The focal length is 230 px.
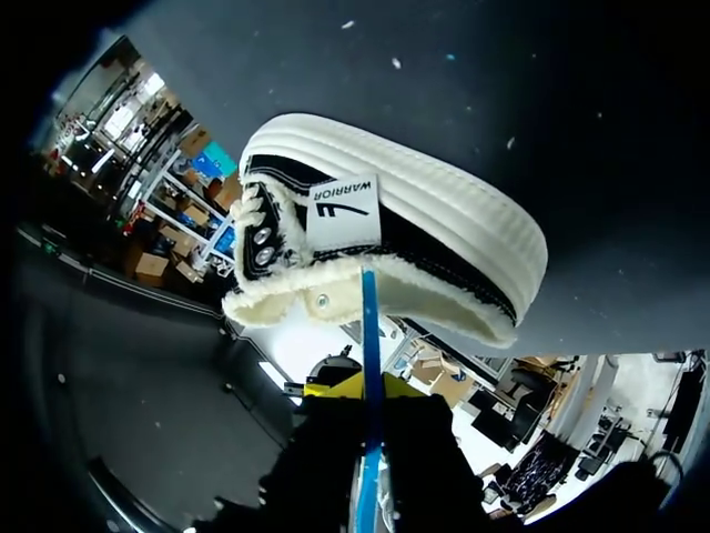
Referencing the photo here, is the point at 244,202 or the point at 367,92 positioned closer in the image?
the point at 367,92

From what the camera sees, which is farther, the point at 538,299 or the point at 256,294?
the point at 538,299

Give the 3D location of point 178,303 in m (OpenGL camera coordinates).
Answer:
(-3.259, -0.337, -2.958)

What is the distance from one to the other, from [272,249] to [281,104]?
10.9 centimetres

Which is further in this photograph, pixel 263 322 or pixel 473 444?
pixel 473 444

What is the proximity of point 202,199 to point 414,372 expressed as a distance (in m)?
3.002

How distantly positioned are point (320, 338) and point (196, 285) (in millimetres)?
2429

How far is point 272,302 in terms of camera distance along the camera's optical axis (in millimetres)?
158

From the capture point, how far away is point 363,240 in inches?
3.83

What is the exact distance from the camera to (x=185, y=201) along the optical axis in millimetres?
1982

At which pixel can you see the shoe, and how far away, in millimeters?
(388, 238), 96 millimeters

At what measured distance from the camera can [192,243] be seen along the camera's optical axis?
2421 mm

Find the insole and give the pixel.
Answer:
[368,322]

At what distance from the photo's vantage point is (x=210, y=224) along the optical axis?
257.7 cm

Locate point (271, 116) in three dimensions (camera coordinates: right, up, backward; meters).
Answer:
(-0.081, 0.138, -0.143)

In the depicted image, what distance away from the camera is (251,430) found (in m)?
2.915

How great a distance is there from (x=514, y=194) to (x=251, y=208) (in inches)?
6.04

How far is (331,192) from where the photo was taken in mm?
103

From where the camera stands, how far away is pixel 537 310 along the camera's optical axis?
0.138 m
